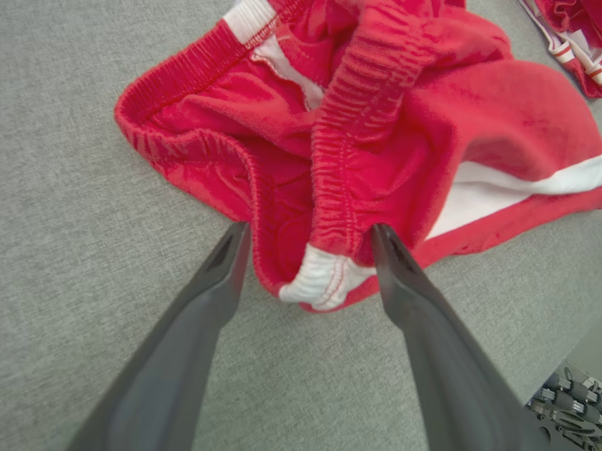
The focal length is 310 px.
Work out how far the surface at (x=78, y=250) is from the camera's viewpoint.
0.121 meters
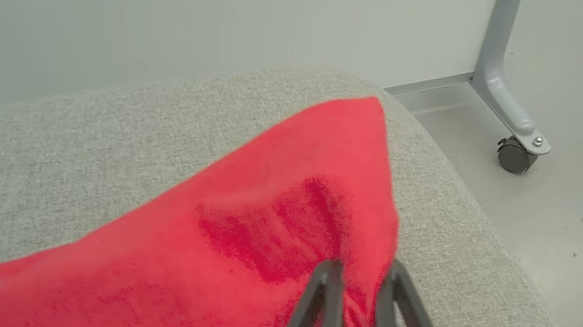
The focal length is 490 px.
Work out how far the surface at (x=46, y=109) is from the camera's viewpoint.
0.330 meters
